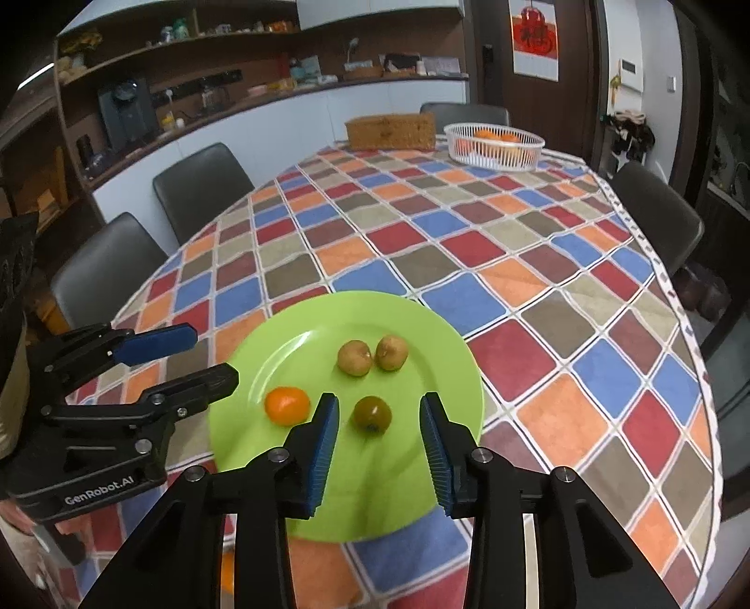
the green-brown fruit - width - 27 mm.
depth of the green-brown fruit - 187 mm.
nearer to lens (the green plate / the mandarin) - The mandarin.
